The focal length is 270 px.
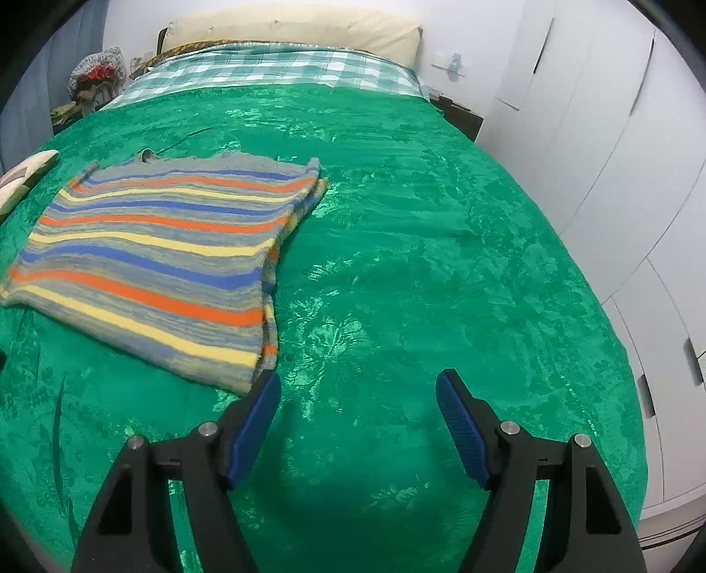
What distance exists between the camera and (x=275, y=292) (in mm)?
183

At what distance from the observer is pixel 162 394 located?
12.2cm

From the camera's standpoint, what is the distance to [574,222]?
76.7 centimetres

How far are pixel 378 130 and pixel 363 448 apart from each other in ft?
1.64

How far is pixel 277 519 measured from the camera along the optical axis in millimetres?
98

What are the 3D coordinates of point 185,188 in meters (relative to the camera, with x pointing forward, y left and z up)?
(0.231, 0.182, 0.120)

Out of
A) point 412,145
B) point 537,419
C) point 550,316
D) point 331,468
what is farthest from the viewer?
point 412,145

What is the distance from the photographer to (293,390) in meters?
0.14

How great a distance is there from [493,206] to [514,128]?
1379 mm

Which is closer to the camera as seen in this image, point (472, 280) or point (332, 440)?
point (332, 440)

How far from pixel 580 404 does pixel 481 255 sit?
0.548ft

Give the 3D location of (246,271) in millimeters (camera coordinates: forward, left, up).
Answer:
(176, 75, 20)

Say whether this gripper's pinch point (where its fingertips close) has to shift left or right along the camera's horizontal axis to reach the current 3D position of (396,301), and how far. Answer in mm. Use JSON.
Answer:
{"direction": "right", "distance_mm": 28}

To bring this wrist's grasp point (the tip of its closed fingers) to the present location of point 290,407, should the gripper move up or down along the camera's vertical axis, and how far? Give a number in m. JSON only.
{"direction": "down", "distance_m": 0.021}

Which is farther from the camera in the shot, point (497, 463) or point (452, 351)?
point (452, 351)

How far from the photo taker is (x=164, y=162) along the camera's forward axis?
265 mm

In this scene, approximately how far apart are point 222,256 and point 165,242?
5.8 centimetres

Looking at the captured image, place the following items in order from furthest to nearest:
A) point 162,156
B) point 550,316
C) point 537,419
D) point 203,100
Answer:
point 203,100
point 162,156
point 550,316
point 537,419

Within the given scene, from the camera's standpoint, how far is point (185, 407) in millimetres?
122

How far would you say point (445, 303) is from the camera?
20.0 cm

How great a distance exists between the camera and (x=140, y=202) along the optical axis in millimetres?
204

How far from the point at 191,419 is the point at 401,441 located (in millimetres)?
116

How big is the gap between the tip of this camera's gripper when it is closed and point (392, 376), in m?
0.04

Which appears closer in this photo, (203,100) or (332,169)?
(332,169)

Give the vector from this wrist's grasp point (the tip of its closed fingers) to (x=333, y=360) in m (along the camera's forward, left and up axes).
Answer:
(0.030, 0.014, 0.001)

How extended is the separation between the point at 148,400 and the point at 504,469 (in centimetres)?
17.2

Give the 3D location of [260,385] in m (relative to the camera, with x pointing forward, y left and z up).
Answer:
(0.098, 0.037, -0.033)
